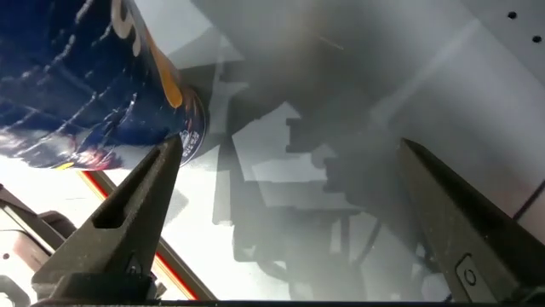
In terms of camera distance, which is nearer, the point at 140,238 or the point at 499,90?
the point at 140,238

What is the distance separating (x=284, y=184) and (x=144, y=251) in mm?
125

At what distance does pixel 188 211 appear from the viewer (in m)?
0.192

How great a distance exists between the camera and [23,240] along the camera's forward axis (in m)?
0.299

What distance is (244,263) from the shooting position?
0.625 feet

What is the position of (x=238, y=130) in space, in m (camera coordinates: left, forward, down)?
(0.023, 0.204, -0.016)

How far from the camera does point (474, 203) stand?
83mm

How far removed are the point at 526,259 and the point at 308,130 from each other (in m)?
0.151

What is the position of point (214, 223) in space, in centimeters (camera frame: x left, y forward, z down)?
(3.9, 19.2, 5.0)

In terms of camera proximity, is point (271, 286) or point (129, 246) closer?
point (129, 246)

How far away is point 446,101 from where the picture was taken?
0.727 feet

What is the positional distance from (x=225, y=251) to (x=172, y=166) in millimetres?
102

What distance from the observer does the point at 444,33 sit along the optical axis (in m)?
0.224

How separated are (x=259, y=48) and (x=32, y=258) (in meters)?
0.321

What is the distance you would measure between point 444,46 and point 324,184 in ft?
0.493

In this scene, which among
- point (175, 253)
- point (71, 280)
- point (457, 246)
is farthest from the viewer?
point (175, 253)

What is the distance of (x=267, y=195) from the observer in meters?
0.198

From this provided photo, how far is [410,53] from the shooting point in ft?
0.739

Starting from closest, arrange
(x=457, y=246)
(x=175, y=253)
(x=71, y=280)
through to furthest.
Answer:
(x=71, y=280) → (x=457, y=246) → (x=175, y=253)

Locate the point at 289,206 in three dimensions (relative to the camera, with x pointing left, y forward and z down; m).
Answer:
(-0.013, 0.199, 0.039)

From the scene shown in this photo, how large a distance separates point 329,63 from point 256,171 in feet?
0.334

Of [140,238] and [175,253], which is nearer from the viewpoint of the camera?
[140,238]

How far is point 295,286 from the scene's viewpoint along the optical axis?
19.1 cm
